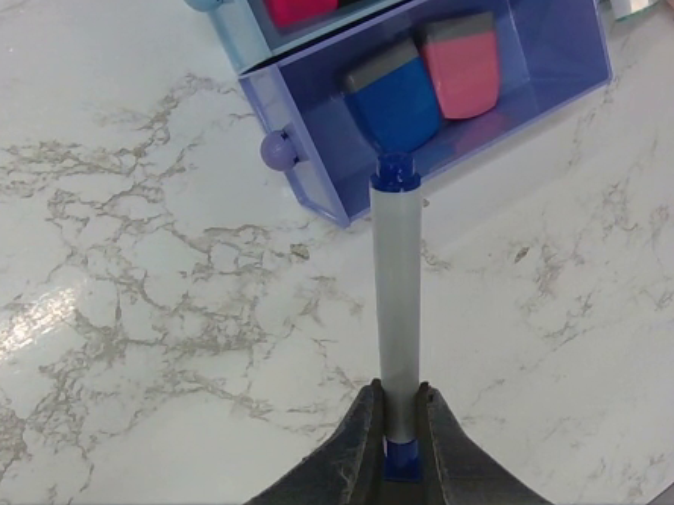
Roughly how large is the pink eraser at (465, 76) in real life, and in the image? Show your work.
True size ≈ 5.1 cm
Endpoints: (454, 18), (473, 115)
Size in pixels = √((473 - 454)² + (115 - 18)²) = 99 px
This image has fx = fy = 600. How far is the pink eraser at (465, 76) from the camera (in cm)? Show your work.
Distance from the camera = focal length × true size / size in pixels = 600 × 5.1 / 99 = 30.9 cm
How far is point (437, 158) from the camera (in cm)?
30.0
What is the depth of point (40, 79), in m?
0.270
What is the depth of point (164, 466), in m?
0.342
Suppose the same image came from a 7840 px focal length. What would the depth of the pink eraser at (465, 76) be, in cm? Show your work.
Distance from the camera = focal length × true size / size in pixels = 7840 × 5.1 / 99 = 403.9 cm
